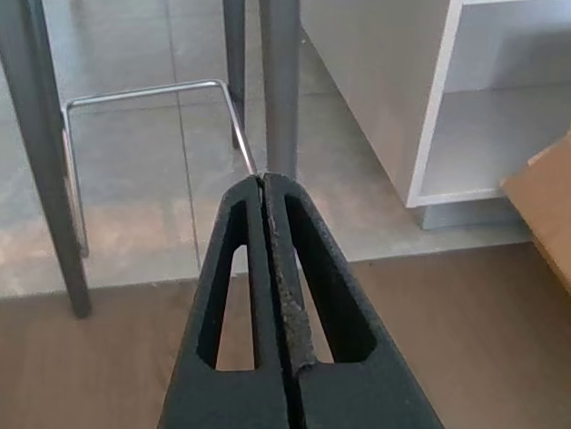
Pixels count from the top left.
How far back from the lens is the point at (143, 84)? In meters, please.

1.510 m

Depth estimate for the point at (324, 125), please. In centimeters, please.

136.1 cm

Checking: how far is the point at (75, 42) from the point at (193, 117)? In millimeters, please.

589 mm

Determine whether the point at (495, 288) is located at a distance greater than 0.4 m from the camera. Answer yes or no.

Yes

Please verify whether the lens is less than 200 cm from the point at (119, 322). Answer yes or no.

Yes

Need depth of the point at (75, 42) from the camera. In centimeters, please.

169.6 cm

